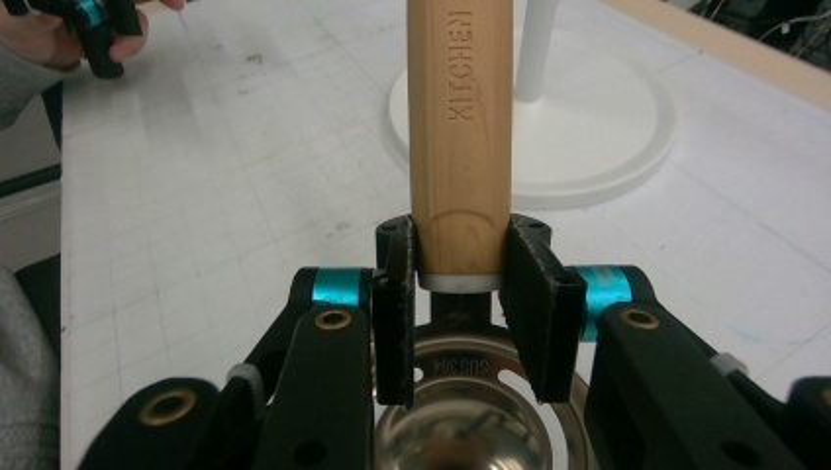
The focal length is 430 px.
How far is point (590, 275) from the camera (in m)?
0.07
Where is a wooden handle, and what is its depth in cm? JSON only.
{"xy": [459, 30], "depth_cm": 8.1}
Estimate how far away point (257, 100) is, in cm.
35.8
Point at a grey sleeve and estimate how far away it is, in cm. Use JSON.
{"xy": [26, 79], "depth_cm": 35.1}
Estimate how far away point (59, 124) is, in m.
0.37
